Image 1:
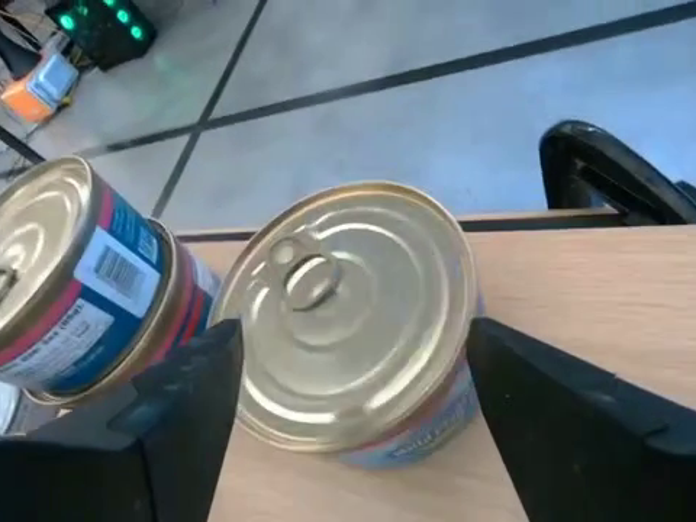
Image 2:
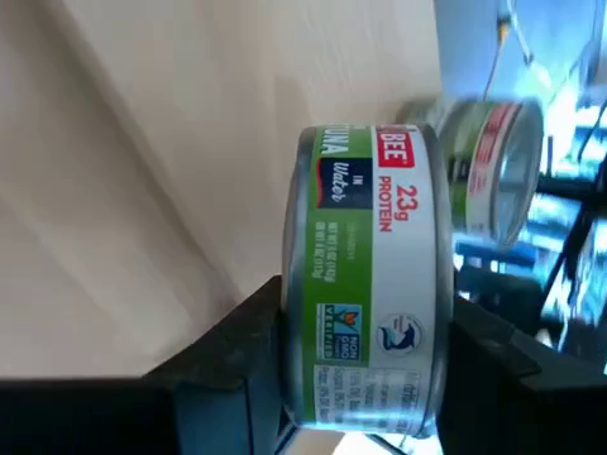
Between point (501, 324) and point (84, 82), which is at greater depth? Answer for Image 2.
point (84, 82)
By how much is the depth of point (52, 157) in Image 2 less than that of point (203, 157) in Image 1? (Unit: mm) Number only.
1620
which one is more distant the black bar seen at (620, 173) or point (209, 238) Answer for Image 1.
point (209, 238)
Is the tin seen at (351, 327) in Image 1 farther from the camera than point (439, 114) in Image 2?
No.
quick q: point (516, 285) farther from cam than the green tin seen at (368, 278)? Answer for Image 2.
Yes.
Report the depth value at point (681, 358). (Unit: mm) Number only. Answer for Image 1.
137
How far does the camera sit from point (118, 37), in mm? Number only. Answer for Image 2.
122
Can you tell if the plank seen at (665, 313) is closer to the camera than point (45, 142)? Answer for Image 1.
Yes.
